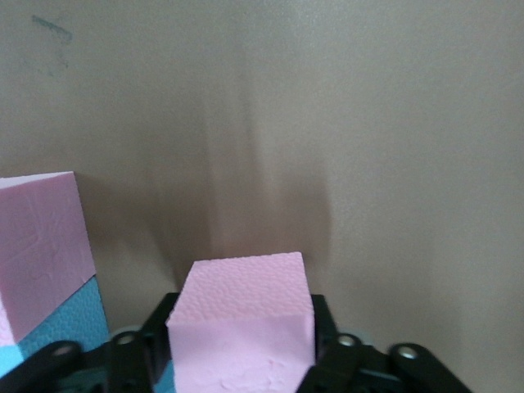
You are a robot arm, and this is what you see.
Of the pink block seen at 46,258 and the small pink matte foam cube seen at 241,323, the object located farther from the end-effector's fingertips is the pink block.
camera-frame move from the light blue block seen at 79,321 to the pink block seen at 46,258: 0.004 m left, 0.036 m up and 0.019 m back
